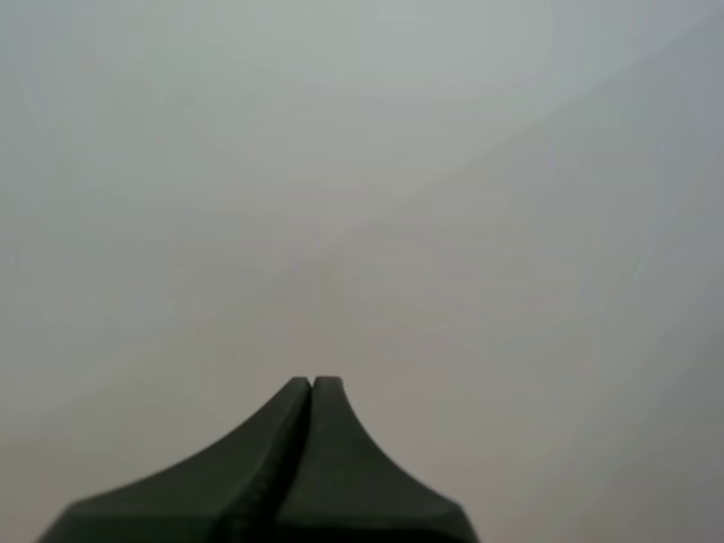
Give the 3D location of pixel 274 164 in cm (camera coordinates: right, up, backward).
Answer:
(-6.4, 7.9, -31.0)

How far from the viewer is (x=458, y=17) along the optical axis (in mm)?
296

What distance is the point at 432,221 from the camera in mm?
324

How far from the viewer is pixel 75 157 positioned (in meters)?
0.302

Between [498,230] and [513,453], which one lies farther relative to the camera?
[513,453]

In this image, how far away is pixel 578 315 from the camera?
0.347 meters

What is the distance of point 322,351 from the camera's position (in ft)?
1.126

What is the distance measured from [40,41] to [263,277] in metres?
0.212

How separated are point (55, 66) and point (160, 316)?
0.598 ft

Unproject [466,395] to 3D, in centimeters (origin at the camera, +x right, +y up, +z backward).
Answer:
(8.4, -9.8, -36.0)

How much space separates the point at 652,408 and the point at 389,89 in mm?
341

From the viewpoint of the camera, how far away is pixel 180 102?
29.8cm

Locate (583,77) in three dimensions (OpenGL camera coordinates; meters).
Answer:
(0.154, 0.140, -0.306)

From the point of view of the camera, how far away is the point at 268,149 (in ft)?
1.009

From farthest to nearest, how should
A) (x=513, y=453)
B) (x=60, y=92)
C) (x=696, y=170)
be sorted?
(x=513, y=453) → (x=696, y=170) → (x=60, y=92)

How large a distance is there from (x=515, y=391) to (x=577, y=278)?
0.343 feet

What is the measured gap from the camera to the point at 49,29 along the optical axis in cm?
28.6

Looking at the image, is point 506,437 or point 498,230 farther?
point 506,437

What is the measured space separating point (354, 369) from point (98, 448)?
22.2cm

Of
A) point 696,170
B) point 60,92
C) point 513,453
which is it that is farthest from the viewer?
point 513,453

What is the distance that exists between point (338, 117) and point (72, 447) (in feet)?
1.114

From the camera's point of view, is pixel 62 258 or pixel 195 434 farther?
pixel 195 434

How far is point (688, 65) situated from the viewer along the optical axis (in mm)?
307
